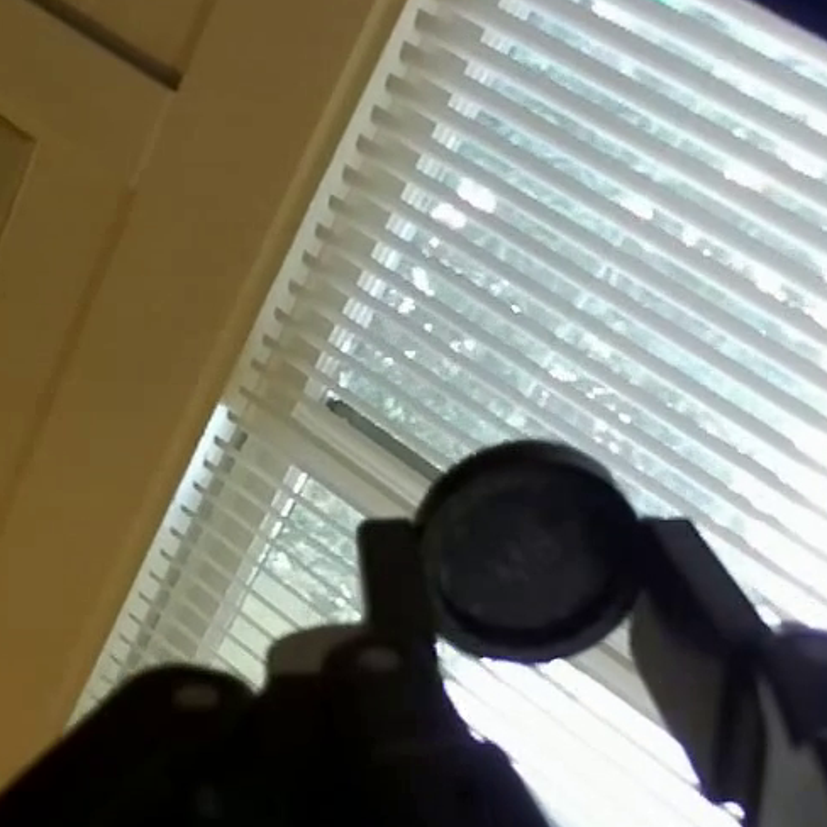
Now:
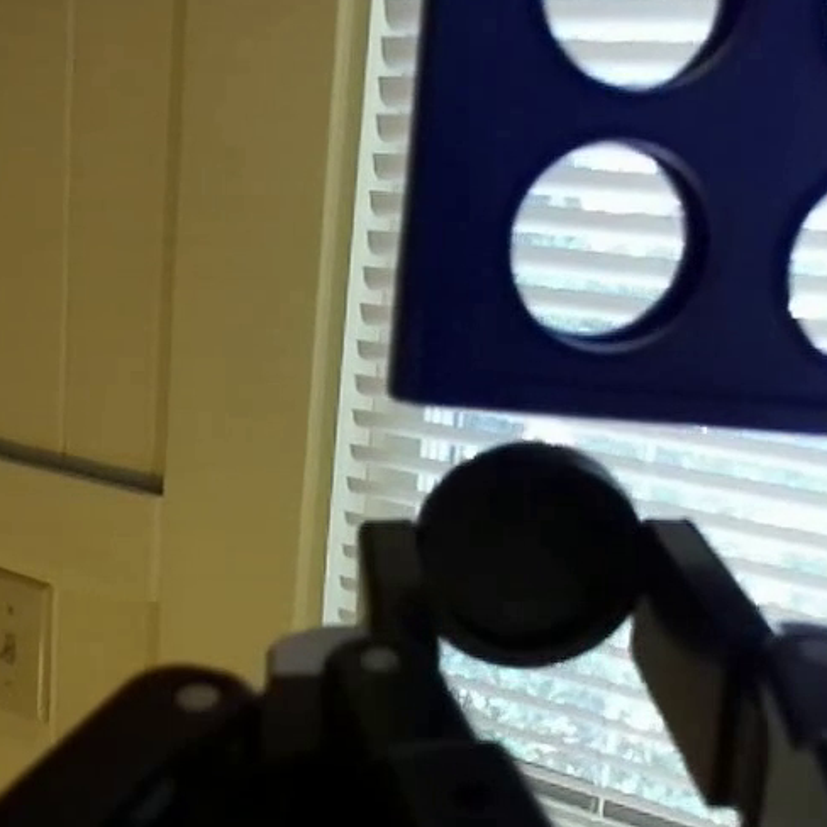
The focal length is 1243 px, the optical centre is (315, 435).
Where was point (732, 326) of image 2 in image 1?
out of view
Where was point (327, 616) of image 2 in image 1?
[290, 255]
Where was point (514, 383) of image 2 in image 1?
out of view
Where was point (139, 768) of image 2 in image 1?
on the gripper
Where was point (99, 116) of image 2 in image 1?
out of view
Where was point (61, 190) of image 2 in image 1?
out of view
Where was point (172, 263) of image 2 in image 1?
out of view
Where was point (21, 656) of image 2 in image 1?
out of view
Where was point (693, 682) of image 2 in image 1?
on the gripper
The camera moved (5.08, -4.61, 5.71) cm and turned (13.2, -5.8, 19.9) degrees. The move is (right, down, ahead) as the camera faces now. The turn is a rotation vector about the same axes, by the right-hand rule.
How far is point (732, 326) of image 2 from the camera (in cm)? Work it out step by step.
Same point in image 1: out of view, so can't triangulate
Estimated depth ~ 15.4 cm
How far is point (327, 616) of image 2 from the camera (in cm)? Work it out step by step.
Same point in image 1: (290, 255)
Lens distortion: small
Corrected for the turn = (290, 255) rotated by (-13.2, 5.8, -19.9) degrees = (404, 535)
Disparity in y = 535 - 616 = -81 px
Pixels from centre = 535 - 435 = 100 px
Depth = (focal length * move down - pixels from centre * move ahead) / disparity = (1243 * (-4.61) - 100 * 5.71) / (-81) = (-5730.23 - 571) / (-81) = -6301.23 / (-81) = 77.8 cm
